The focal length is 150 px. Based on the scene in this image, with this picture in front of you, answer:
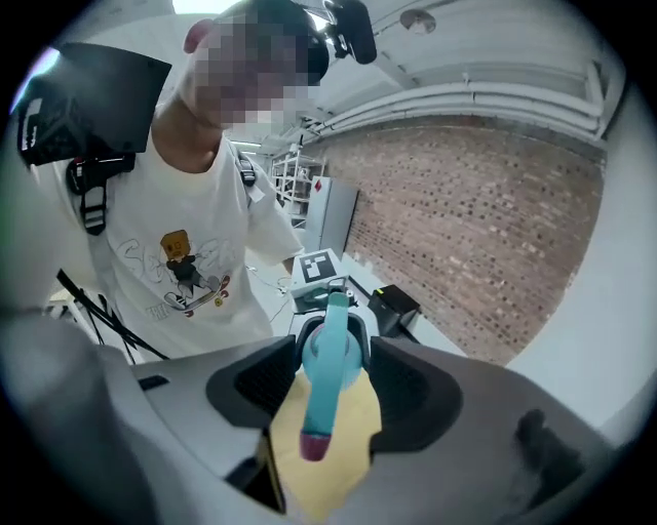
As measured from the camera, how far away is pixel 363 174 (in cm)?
219.3

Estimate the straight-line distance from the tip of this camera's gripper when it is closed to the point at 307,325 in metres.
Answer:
0.129

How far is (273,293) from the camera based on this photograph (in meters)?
2.017

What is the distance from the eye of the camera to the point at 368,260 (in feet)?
7.683

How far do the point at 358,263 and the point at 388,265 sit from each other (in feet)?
1.980

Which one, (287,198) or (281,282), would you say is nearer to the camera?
(281,282)

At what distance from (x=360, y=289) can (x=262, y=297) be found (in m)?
1.524

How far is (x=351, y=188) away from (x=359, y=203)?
280 mm

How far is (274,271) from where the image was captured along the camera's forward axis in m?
2.492

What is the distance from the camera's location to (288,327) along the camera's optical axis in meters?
1.598

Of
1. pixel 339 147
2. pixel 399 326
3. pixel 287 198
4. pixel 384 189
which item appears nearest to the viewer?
pixel 399 326

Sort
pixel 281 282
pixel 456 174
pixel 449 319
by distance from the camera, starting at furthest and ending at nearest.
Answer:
pixel 281 282 → pixel 449 319 → pixel 456 174

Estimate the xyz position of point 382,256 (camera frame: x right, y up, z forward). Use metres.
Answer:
(0.693, 0.080, 2.090)

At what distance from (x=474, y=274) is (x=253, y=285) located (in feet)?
8.566

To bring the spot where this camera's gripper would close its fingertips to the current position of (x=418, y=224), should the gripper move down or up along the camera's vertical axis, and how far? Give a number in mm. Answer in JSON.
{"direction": "up", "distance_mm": 486}

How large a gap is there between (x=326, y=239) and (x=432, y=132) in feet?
6.582

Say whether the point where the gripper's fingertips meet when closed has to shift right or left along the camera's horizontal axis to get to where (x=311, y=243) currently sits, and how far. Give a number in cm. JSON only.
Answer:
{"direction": "left", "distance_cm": 35.0}

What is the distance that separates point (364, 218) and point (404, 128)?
4.471 ft

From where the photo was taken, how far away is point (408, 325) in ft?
5.770

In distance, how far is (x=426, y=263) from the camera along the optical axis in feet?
5.061

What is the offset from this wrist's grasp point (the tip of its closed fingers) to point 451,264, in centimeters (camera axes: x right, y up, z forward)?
(117.5, 4.0, 120.3)

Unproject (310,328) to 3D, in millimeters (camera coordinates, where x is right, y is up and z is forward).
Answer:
(-34, -102, 227)

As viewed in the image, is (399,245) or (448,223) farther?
(399,245)

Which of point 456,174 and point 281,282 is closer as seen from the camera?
point 456,174

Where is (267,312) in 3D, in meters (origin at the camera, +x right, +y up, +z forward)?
(-0.772, -0.591, 1.717)

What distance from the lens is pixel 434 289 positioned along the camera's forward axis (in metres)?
1.478

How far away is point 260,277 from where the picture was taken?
7.439ft
